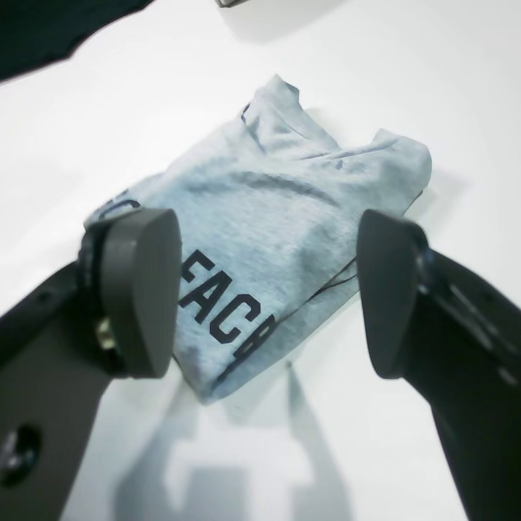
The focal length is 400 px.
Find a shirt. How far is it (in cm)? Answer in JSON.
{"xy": [277, 205], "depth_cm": 25.5}
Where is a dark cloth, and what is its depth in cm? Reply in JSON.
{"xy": [6, 37], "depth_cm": 49.6}
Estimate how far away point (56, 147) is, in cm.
39.1
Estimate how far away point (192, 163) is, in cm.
27.7
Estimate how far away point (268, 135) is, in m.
0.290
